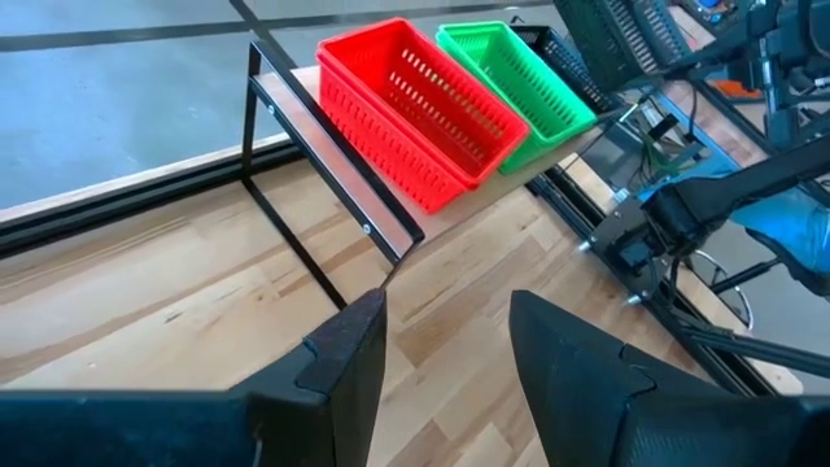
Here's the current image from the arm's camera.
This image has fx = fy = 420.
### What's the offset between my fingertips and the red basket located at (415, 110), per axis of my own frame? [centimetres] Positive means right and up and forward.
(-1.3, 3.4, 29.5)

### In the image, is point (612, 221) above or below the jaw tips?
above

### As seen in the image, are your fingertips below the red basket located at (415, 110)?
yes

